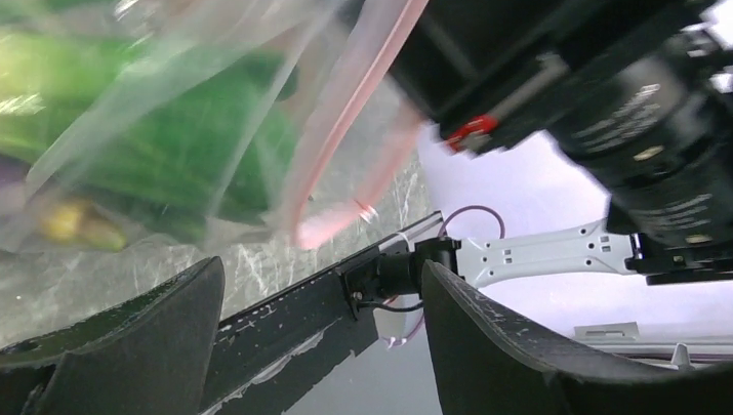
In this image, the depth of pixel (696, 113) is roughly 16.8 centimetres.
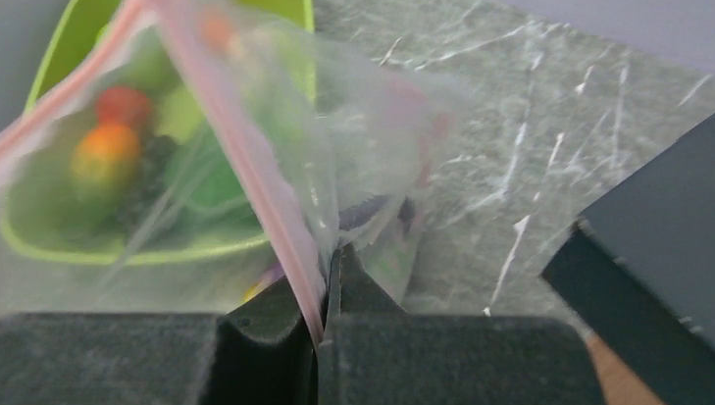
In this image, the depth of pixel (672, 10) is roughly 46.6 centimetres.
